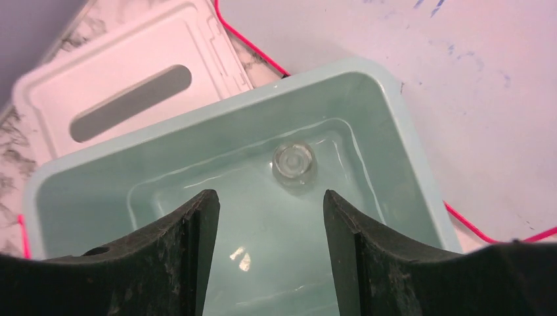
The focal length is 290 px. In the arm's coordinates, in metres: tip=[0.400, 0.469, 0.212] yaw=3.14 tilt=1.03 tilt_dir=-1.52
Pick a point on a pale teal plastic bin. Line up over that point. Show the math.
Pale teal plastic bin: at (101, 191)
Where the gripper would land: (289, 200)
Offset right in the image ≈ -0.175 m
Offset up in the image ≈ 0.009 m
Image right, in the arm's axes = (cos(yaw), sin(yaw)) = (cos(3.14), sin(3.14)) = (-1.000, 0.002)
Image up, in the arm's axes = (-sin(yaw), cos(yaw)) = (-0.002, -1.000)
Move = offset right × image right + offset up × image up = -0.175 × (-1.000, 0.002) + 0.009 × (-0.002, -1.000) = (0.175, -0.009) m
Goal = tip + move = (0.400, 0.469) + (0.175, -0.009) = (0.575, 0.460) m
Distance to move = √(0.175² + (-0.009)²) = 0.175 m
Already lined up (within 0.02 m)? 0.175 ≥ 0.02, so no
